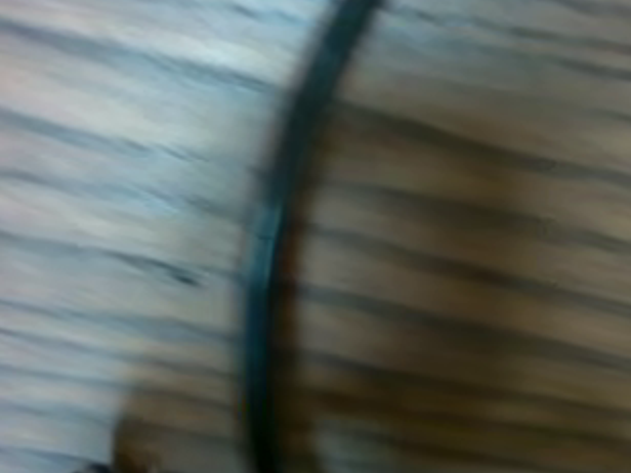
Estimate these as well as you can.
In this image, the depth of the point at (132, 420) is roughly 10.3 cm.
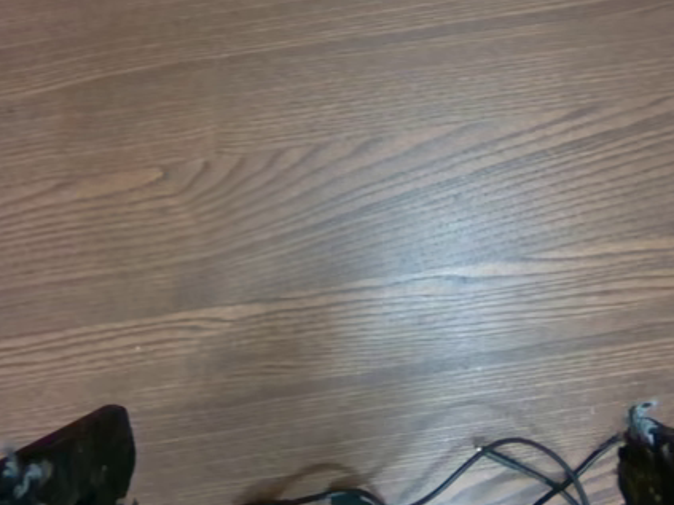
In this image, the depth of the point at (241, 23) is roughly 46.3 cm.
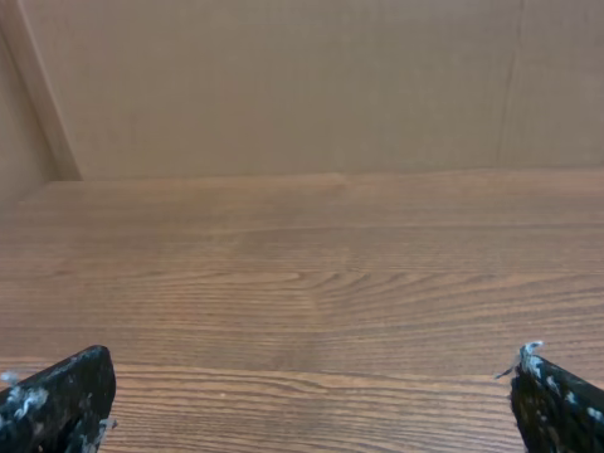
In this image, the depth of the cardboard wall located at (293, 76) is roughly 56.6 cm.
